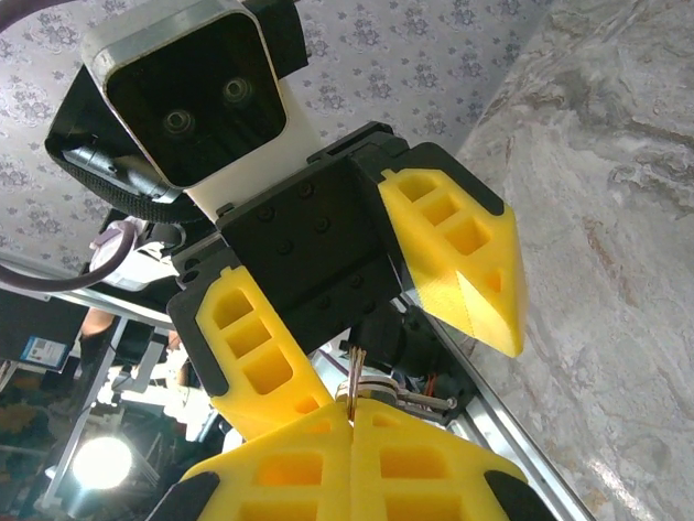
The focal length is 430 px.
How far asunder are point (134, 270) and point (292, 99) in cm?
31.6

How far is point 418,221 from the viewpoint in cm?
12.7

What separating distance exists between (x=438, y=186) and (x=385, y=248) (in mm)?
45

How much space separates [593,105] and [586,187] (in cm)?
11.8

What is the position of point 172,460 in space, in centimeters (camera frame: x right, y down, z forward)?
(-140.4, 161.4, 342.9)

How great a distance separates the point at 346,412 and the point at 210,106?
0.303 feet

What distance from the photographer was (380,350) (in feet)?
1.724

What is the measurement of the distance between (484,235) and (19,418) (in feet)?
15.183

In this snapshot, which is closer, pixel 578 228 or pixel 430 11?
pixel 578 228

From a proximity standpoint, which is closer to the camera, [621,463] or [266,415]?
[266,415]

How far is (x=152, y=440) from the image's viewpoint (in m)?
3.535

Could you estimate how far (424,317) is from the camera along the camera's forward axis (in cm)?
64.7

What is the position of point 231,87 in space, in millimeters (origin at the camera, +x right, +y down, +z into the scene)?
(-33, -50, 123)

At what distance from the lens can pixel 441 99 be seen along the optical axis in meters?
0.778

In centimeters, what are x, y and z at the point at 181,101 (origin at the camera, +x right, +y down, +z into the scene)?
(-4.5, -4.3, 11.7)

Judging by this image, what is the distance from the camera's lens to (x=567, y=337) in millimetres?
446

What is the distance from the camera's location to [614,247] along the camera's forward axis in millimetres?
439

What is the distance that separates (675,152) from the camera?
1.380ft

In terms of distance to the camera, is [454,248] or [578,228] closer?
[454,248]

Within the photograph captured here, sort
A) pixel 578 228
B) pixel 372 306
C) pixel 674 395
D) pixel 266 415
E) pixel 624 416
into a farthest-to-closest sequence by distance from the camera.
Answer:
pixel 578 228 → pixel 624 416 → pixel 674 395 → pixel 372 306 → pixel 266 415

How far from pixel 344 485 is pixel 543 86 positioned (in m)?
0.693

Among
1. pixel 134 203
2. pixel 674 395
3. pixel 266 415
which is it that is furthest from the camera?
pixel 674 395

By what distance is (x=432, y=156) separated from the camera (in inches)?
5.60
